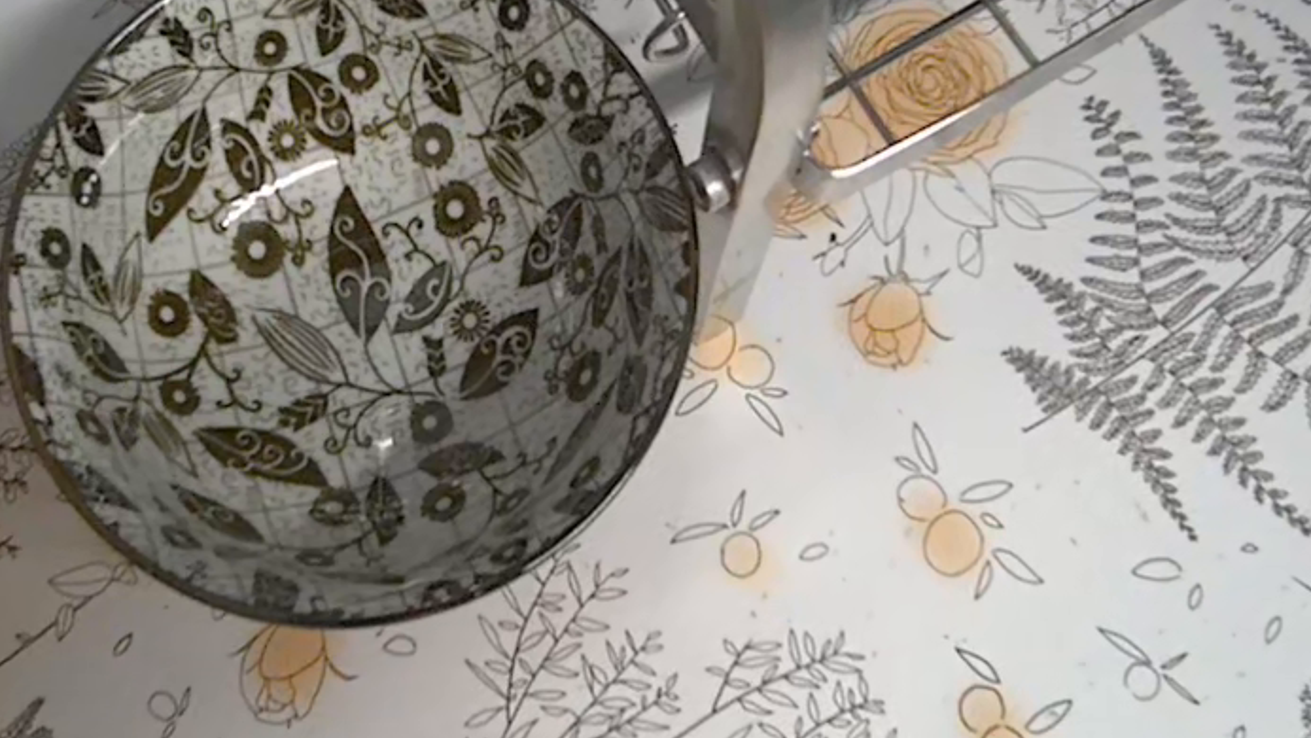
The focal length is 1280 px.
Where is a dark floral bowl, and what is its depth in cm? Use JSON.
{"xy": [352, 256], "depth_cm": 26.7}
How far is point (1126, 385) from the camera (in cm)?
27.3
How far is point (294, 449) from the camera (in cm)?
25.0
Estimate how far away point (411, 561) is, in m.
0.22
